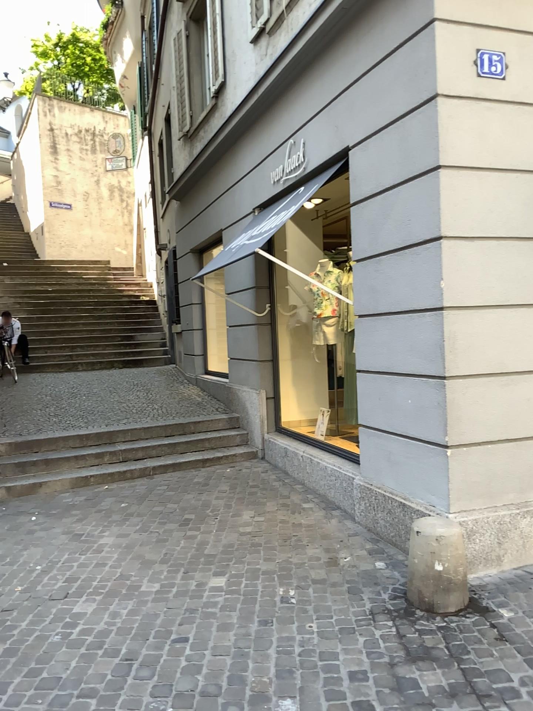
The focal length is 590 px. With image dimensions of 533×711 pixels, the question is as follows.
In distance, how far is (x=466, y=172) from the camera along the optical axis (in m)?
3.47

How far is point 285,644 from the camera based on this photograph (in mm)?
2850

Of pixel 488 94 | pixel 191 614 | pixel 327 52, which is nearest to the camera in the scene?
pixel 191 614

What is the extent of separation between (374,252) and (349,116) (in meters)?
1.04

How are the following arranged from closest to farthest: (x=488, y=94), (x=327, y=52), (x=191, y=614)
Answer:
(x=191, y=614) < (x=488, y=94) < (x=327, y=52)

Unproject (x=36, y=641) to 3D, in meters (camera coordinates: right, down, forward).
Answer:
(-1.17, 1.45, 2.98)

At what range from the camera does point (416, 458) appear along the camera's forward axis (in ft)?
12.3

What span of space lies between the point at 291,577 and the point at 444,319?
1778 millimetres

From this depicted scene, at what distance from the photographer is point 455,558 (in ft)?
10.3

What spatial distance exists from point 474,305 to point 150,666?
2.59m

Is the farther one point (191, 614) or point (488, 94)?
point (488, 94)

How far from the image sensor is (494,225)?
139 inches

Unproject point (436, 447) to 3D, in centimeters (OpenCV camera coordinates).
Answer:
(101, 56, 355)

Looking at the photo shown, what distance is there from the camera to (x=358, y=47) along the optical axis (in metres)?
4.12

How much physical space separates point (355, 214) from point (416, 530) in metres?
2.22

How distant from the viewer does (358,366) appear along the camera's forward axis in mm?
4324

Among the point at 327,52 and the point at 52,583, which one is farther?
the point at 327,52

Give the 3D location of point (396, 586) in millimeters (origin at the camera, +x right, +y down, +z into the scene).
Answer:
(740, 1330, 3387)

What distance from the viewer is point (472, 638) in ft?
9.29

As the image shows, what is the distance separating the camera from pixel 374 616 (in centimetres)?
306

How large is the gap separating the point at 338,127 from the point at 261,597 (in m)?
3.31

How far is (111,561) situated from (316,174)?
3.35 m
